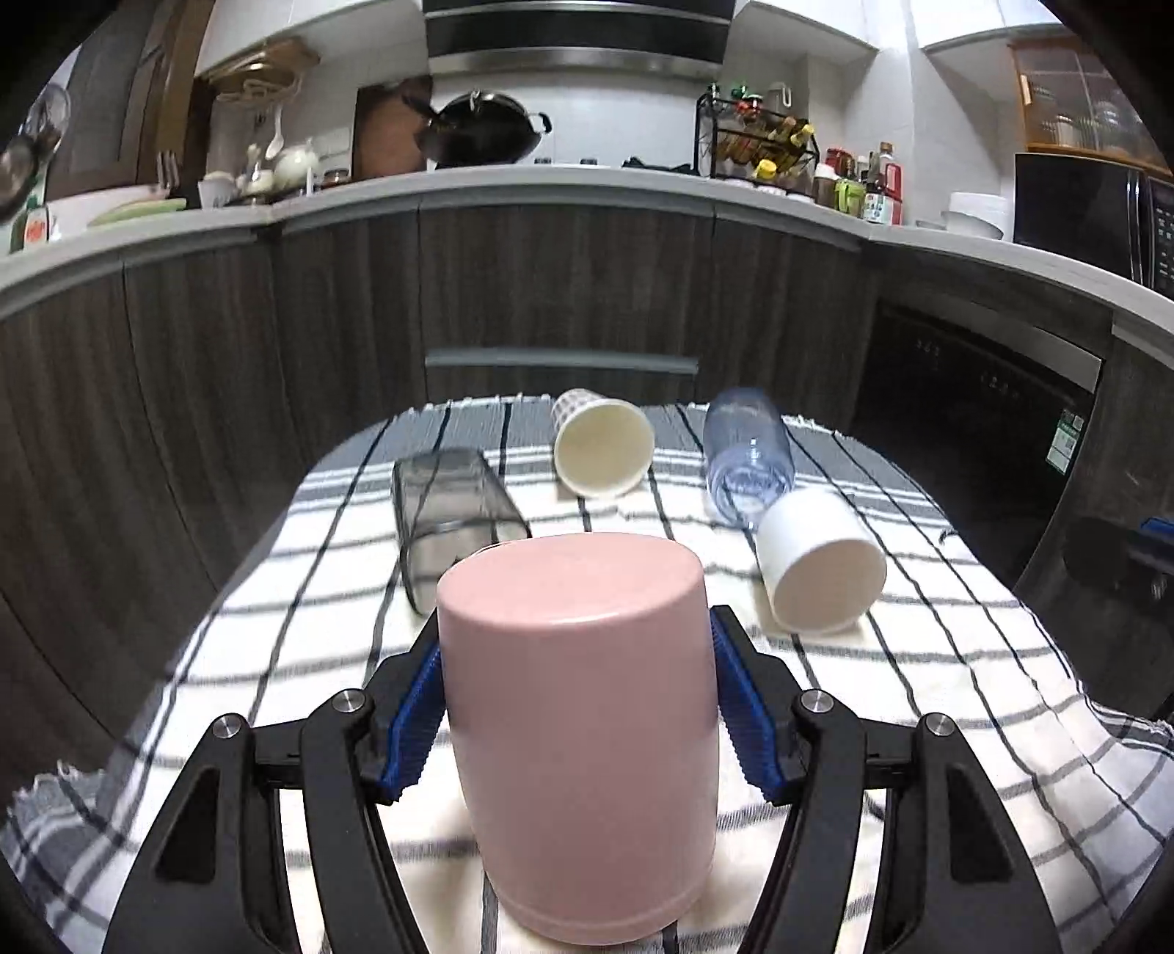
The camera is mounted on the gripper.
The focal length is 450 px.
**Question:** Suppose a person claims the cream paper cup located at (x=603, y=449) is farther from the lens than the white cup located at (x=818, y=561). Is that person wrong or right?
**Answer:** Right.

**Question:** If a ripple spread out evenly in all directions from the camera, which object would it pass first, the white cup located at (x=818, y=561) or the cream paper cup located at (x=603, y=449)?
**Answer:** The white cup.

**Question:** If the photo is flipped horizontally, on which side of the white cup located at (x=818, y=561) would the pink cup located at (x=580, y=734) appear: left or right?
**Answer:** Right.

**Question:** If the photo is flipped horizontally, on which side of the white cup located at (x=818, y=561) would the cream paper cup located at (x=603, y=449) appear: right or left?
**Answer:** Right.

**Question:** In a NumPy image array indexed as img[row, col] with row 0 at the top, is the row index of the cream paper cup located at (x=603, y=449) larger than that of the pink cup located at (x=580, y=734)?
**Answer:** No.

